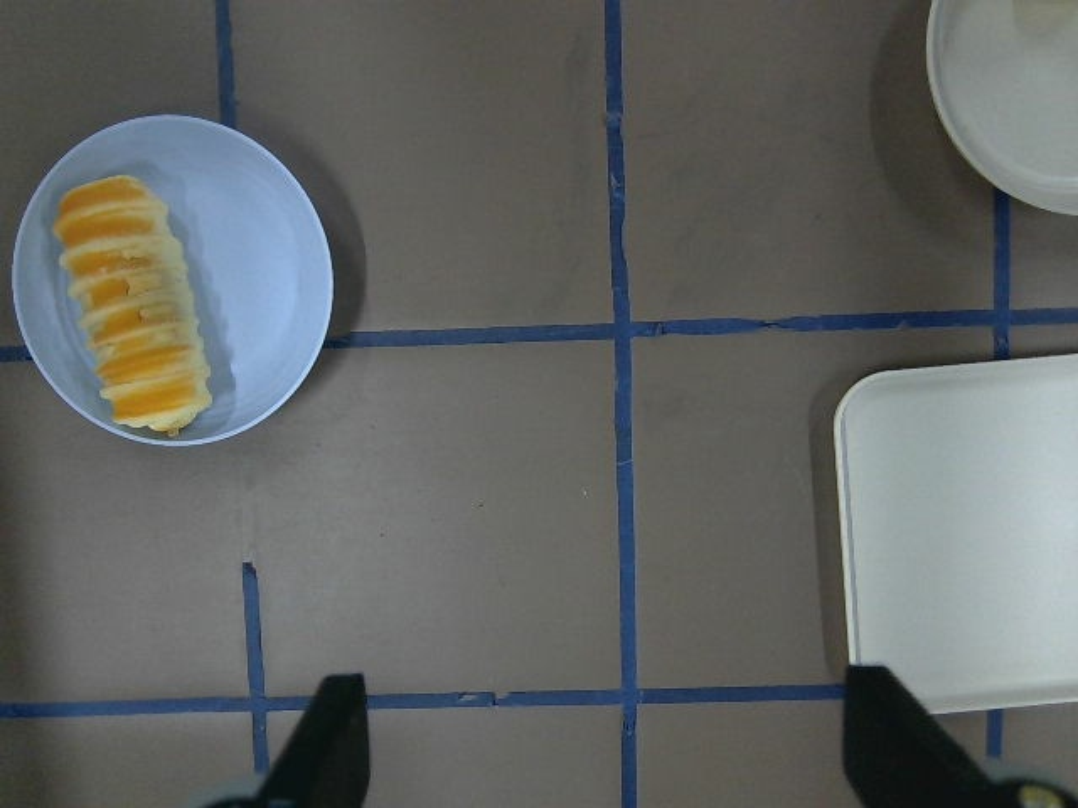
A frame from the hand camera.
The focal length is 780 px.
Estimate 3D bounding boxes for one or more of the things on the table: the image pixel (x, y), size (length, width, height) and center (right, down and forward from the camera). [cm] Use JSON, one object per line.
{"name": "white round bowl", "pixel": [258, 256], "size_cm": [19.5, 19.4, 2.3], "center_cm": [-22.4, -7.5, 49.0]}

